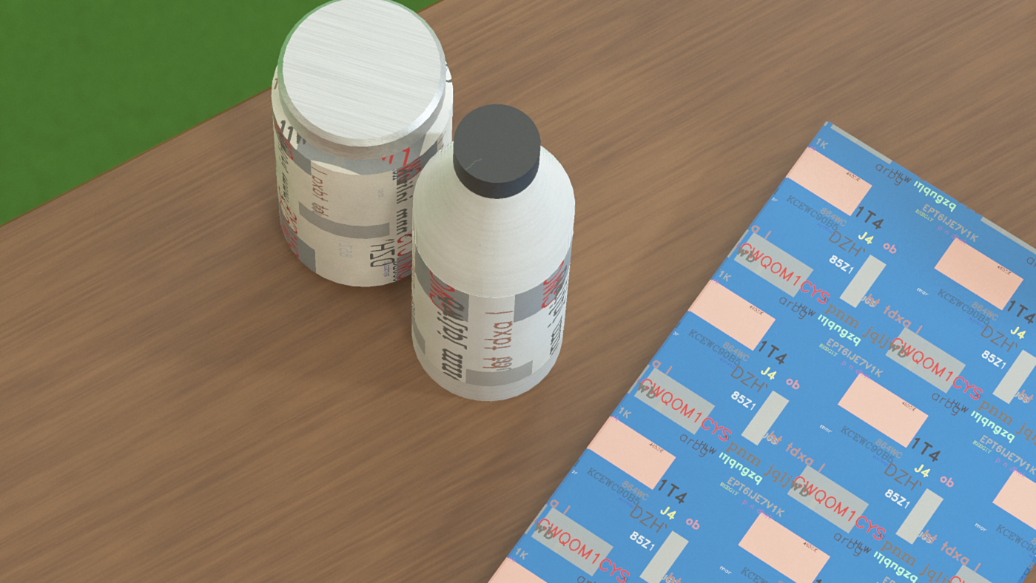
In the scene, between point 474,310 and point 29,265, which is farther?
point 29,265

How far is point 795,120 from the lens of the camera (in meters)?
1.547

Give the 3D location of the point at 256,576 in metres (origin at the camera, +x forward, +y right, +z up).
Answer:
(1.466, -0.097, -0.105)

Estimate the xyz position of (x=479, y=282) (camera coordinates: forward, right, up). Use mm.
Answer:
(1395, -13, 3)

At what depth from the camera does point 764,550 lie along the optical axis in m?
1.450

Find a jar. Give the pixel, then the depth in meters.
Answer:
(357,135), 1.400 meters

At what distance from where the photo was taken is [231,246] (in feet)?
4.984

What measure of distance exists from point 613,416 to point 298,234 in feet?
0.451

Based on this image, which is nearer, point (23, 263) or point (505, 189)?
point (505, 189)

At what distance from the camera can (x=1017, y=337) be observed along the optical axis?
1.487 m

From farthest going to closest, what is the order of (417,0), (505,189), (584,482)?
(417,0) → (584,482) → (505,189)

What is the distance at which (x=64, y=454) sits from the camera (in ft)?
4.866

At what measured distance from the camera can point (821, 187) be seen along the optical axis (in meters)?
1.510

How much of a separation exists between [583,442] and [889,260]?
135mm

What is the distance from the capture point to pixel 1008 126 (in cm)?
154.9

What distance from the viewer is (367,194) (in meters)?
1.432

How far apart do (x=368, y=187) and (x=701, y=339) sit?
5.74 inches

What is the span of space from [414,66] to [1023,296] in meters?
0.255
